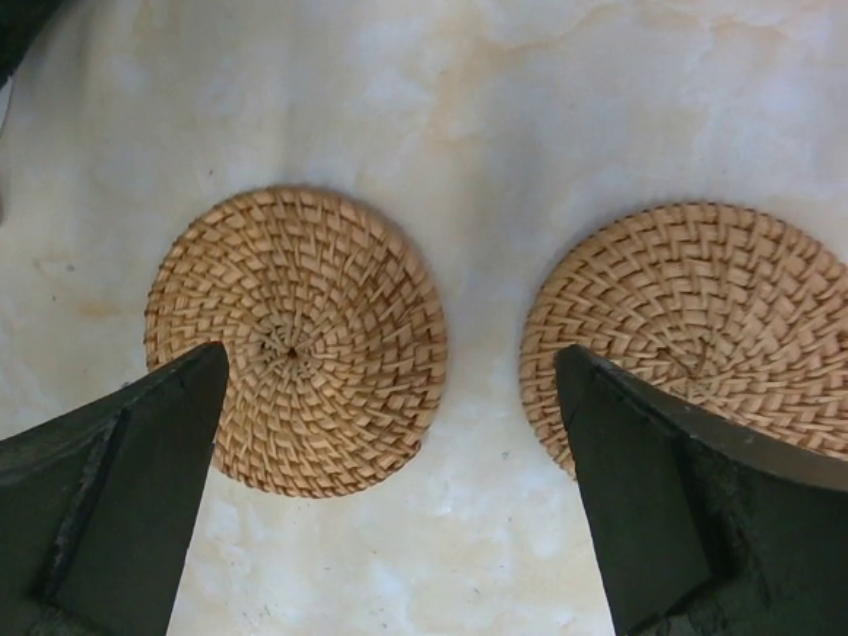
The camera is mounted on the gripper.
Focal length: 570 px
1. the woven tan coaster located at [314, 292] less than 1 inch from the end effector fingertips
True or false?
false
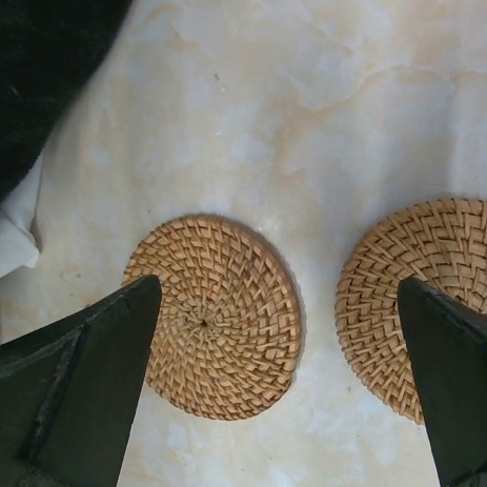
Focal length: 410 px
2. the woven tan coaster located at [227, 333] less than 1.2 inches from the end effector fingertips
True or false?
false
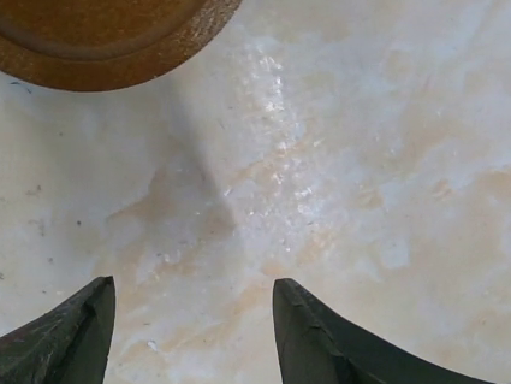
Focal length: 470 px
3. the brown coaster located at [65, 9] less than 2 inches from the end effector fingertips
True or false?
false
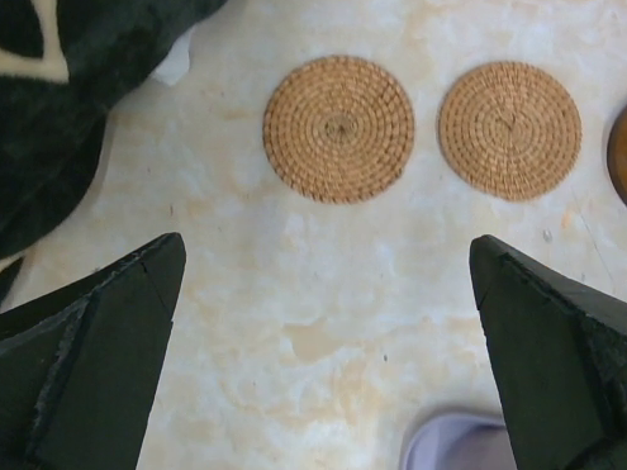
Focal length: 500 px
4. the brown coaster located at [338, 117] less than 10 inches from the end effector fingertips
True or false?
true
